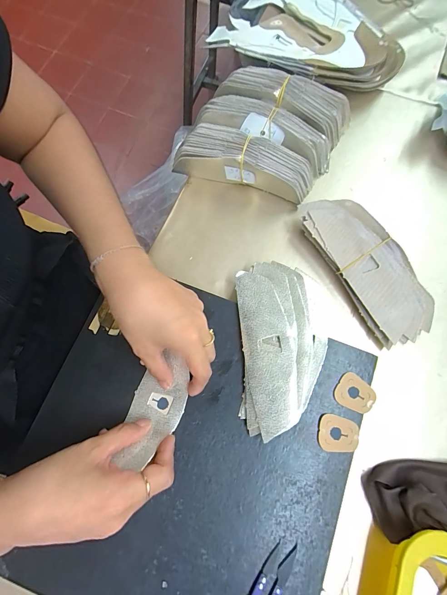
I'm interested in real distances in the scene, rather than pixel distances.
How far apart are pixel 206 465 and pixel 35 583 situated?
17.5 centimetres

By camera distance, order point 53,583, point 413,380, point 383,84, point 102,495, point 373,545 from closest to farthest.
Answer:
point 102,495, point 53,583, point 373,545, point 413,380, point 383,84

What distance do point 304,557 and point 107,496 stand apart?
0.19 m

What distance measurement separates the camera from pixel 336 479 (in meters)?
0.28

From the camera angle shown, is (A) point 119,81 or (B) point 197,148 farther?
(A) point 119,81

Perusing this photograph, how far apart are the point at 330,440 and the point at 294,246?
220mm

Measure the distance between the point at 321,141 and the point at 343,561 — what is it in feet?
1.50

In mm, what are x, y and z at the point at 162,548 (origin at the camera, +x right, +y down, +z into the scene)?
(-55, 226, 265)

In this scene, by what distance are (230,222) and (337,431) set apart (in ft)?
0.86

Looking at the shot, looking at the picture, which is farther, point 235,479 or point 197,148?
point 197,148

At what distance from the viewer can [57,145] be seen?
281 mm

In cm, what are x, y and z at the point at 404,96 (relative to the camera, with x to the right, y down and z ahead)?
(26.9, -29.8, 43.6)

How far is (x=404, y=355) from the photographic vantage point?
0.34 meters

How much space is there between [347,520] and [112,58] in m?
1.97

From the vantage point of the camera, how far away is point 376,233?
13.39 inches

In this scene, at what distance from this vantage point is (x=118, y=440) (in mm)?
254

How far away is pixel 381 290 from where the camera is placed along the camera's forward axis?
325mm

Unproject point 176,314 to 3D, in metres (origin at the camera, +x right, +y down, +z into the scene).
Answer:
(-0.039, 0.015, 0.247)

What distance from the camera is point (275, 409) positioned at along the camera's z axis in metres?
0.28

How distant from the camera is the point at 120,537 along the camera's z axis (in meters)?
0.27

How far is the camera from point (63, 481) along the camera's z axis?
212 mm

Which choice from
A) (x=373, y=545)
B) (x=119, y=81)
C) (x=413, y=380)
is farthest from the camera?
(x=119, y=81)

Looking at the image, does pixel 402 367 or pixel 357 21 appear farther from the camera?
pixel 357 21
